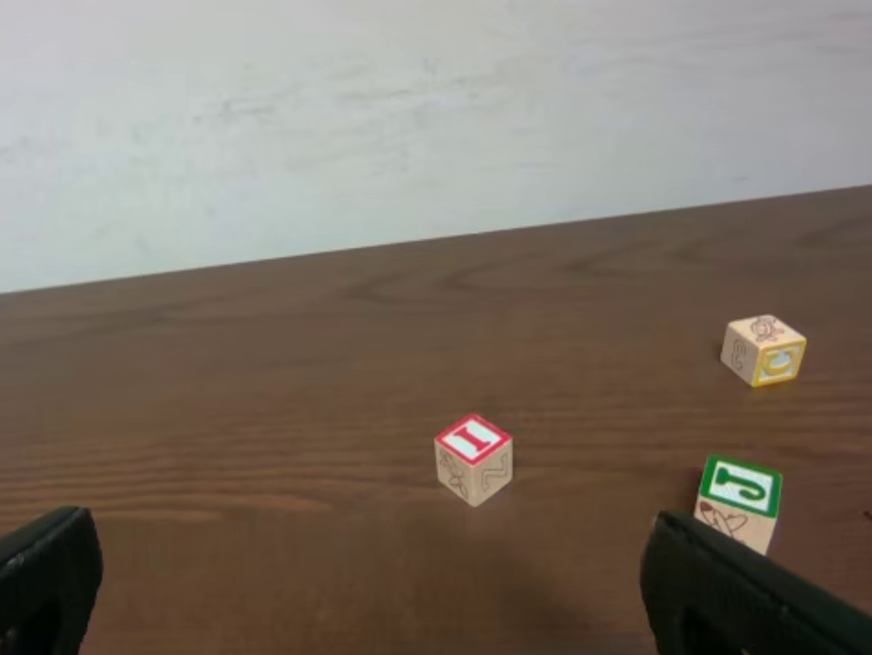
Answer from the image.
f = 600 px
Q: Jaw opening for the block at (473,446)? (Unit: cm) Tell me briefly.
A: Edge to edge, the block at (473,446) spans 4.4 centimetres.
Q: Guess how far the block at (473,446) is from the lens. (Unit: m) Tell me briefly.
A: From the lens, the block at (473,446) is about 0.305 metres away.
